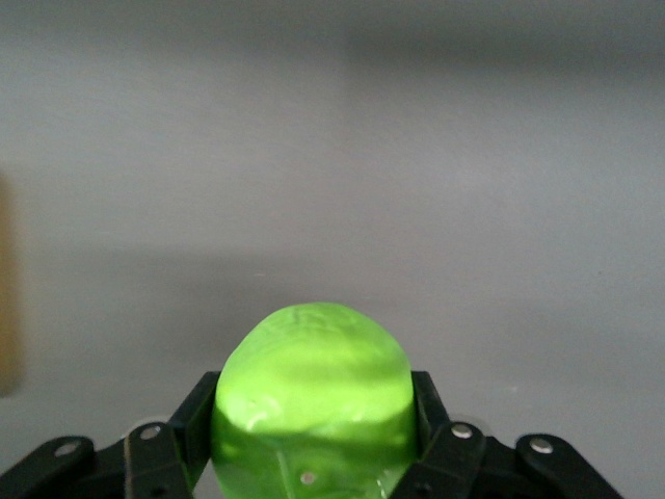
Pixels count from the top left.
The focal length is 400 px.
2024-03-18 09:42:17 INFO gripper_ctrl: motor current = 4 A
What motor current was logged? 4 A
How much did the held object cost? The photo can't tell me what it cost.
is the point at (313, 378) closer than 200 millimeters to the camera Yes
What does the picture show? A shiny, rounded bright green object sits between two black gripper fingers in front of a plain grey background.
Distance of pixel (349, 452) relative to pixel (411, 66)? Roughly 345 millimeters
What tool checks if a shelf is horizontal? A spirit level
depth from camera for pixel (411, 66) Roughly 366 millimeters
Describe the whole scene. A black gripper with visible screws holds a glossy, bright green rounded object at the bottom of the view. Behind it is a plain grey surface with soft shadows. A blurry tan shape shows at the left edge.
